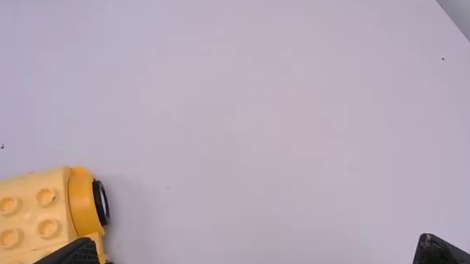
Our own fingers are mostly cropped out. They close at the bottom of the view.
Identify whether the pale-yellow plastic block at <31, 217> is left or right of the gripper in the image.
left
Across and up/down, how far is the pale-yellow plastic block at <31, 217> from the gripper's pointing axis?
left: 108 mm / down: 33 mm
